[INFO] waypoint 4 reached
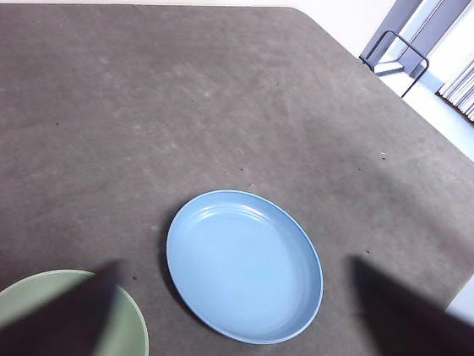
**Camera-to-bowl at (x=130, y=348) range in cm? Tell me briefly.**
34.3 cm, roughly.

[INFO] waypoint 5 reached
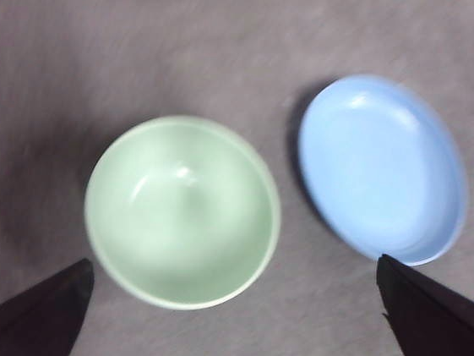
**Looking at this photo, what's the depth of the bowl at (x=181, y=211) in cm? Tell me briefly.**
That's 32.8 cm.

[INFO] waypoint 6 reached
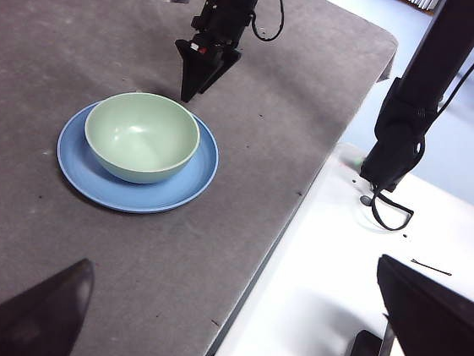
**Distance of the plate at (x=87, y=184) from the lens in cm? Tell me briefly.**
It's about 46.8 cm away.

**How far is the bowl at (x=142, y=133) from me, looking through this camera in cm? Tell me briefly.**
It's roughly 53.0 cm from the lens.

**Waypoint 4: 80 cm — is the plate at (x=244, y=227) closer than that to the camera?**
yes

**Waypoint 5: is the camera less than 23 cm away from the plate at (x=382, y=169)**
no

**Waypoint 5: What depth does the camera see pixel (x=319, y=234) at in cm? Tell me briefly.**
Somewhere near 36.6 cm.

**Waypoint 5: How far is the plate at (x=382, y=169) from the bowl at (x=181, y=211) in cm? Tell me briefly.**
It comes to 22.2 cm.

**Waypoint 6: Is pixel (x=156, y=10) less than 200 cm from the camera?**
yes

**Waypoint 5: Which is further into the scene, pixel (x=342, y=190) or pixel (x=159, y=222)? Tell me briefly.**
Pixel (x=342, y=190) is more distant.

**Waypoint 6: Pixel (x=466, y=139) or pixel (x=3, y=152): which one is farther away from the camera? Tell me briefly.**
Pixel (x=466, y=139), I'd say.

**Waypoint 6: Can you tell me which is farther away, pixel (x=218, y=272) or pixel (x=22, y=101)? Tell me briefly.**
I think pixel (x=22, y=101).

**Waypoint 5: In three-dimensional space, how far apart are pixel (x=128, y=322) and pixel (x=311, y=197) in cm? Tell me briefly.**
Around 19.8 cm.

